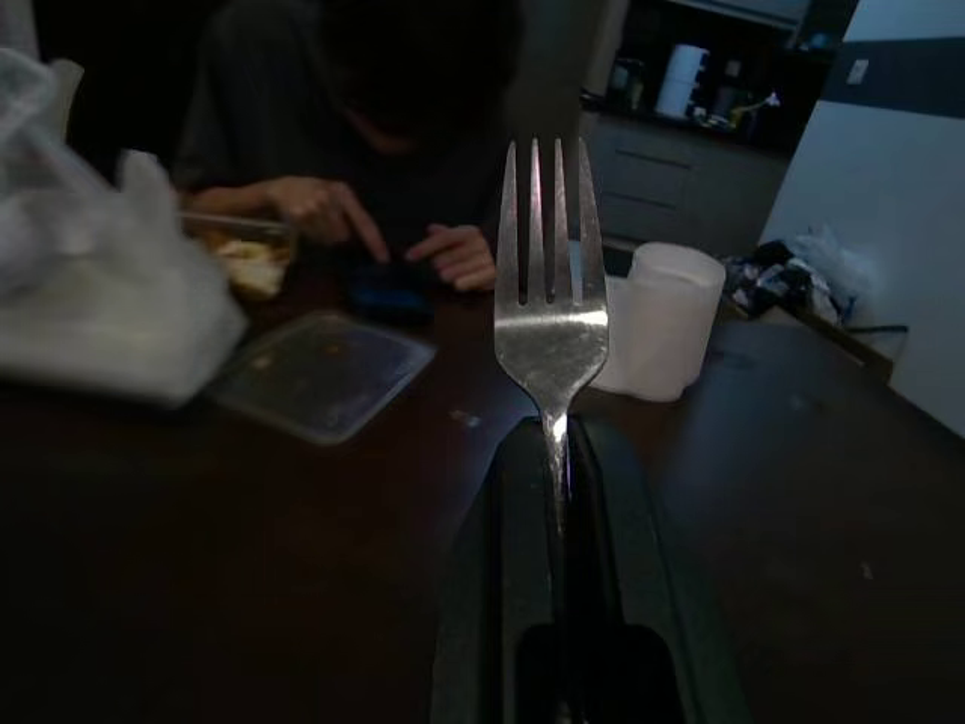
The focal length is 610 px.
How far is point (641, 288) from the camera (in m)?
0.48
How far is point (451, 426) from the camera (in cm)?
41.3
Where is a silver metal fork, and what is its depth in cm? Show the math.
Position in the image: (551, 331)
Edge pixels: (495, 343), (606, 343)
Apparent span = 606 − 495 = 111 px
Physical span ≈ 2.2 cm
Depth = focal length × physical span / apparent span = 610 × 2.2 / 111 = 12.1 cm
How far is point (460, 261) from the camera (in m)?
0.63
